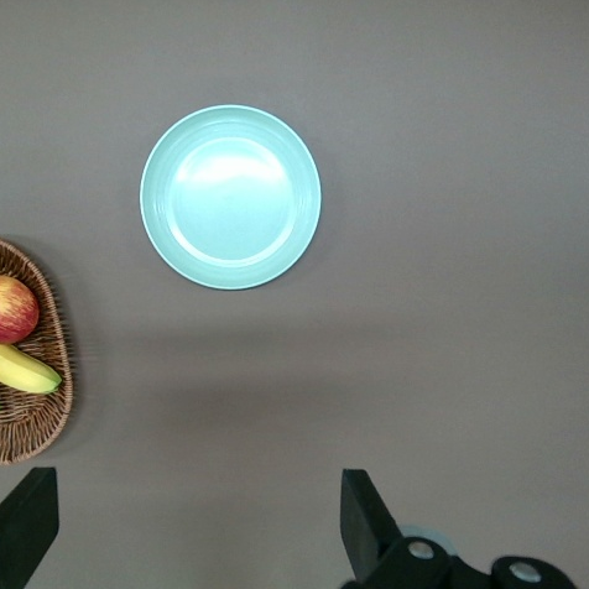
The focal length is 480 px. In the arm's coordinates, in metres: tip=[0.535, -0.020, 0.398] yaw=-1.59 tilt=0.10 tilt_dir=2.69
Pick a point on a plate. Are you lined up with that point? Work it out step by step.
Plate: at (229, 187)
Where the gripper would land: (237, 290)
Offset right in the image ~ -0.007 m
Offset up in the image ~ 0.115 m
Image right, in the arm's axes = (cos(yaw), sin(yaw)) = (cos(-1.59), sin(-1.59)) = (-0.019, -1.000)
Image up, in the arm's axes = (-sin(yaw), cos(yaw)) = (1.000, -0.019)
Move = offset right * image right + offset up * image up = -0.007 * (-0.019, -1.000) + 0.115 * (1.000, -0.019) = (0.115, 0.005) m
Target = tip + move = (0.535, -0.020) + (0.115, 0.005) = (0.650, -0.015) m
Distance to move = sqrt(0.115**2 + 0.005**2) = 0.115 m
Lined up (within 0.02 m)? 0.115 >= 0.02, so no
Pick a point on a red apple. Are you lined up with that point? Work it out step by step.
Red apple: at (0, 311)
Where the gripper would land: (237, 290)
Offset right in the image ~ -0.246 m
Offset up in the image ~ -0.010 m
Image right, in the arm's axes = (cos(yaw), sin(yaw)) = (cos(-1.59), sin(-1.59)) = (-0.019, -1.000)
Image up, in the arm's axes = (-sin(yaw), cos(yaw)) = (1.000, -0.019)
Move = offset right * image right + offset up * image up = -0.246 * (-0.019, -1.000) + (-0.010) * (1.000, -0.019) = (-0.005, 0.246) m
Target = tip + move = (0.535, -0.020) + (-0.005, 0.246) = (0.530, 0.226) m
Distance to move = sqrt((-0.005)**2 + 0.246**2) = 0.246 m
Lined up (within 0.02 m)? 0.246 >= 0.02, so no
